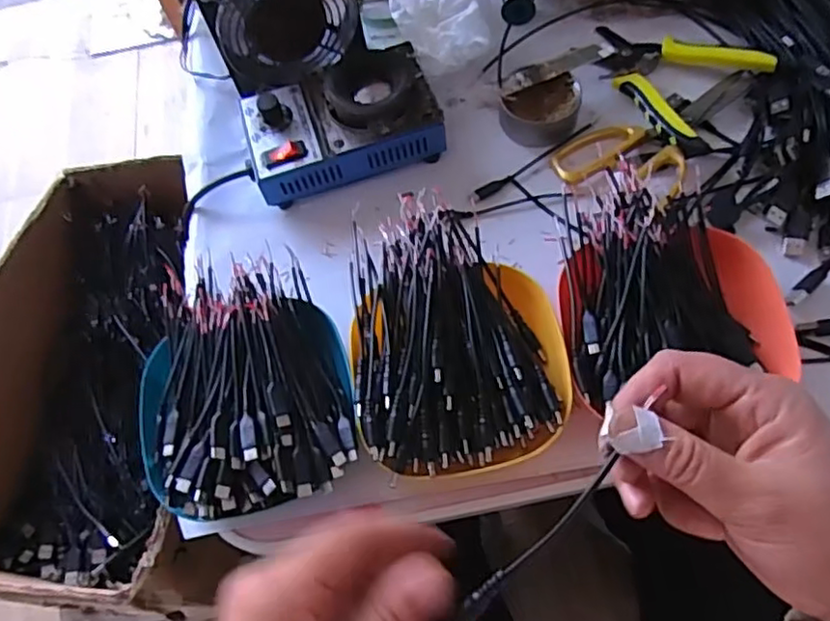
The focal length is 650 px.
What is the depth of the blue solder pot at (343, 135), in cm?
51.5
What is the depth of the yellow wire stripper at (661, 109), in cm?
52.0
